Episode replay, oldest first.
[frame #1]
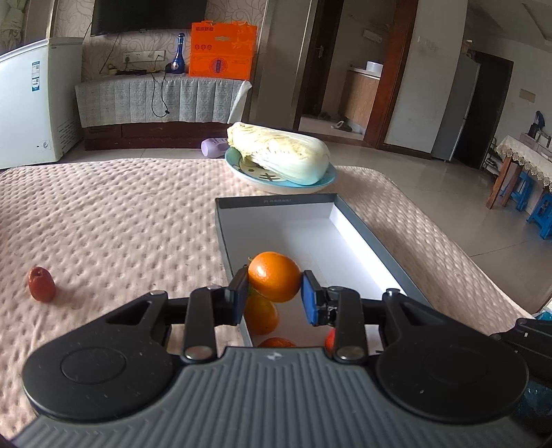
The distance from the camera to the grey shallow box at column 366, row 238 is 1.0 ft.
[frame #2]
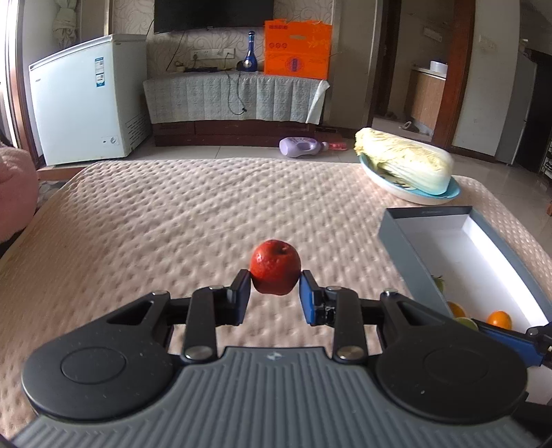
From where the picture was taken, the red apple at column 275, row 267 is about 0.5 ft away.
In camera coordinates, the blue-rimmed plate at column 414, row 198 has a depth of 1.2 ft.
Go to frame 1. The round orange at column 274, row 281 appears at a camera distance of 0.4 ft.
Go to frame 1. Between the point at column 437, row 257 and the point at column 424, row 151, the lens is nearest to the point at column 437, row 257.
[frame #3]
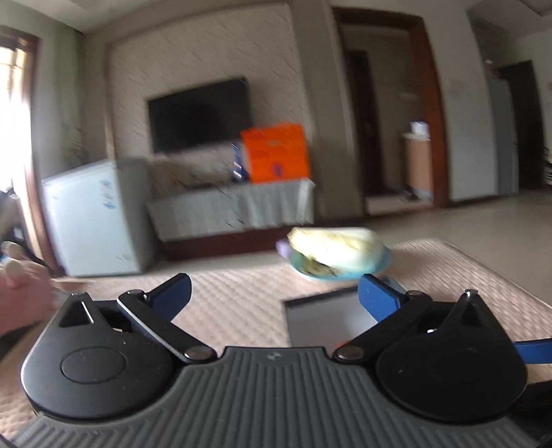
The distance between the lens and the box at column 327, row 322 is 1.1 ft.
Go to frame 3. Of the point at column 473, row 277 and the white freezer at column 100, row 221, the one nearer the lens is the point at column 473, row 277.
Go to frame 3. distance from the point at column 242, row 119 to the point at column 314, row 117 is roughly 2.0 ft
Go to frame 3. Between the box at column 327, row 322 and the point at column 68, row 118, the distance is 9.2 ft.
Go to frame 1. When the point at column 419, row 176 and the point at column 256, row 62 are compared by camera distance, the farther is the point at column 419, row 176.
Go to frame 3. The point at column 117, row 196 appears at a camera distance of 5.1 ft.
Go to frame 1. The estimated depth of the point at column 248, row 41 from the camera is 4.3 ft.
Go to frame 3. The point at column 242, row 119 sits 6.5 ft from the camera.
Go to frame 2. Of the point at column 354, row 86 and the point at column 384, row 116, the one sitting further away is the point at column 384, row 116.
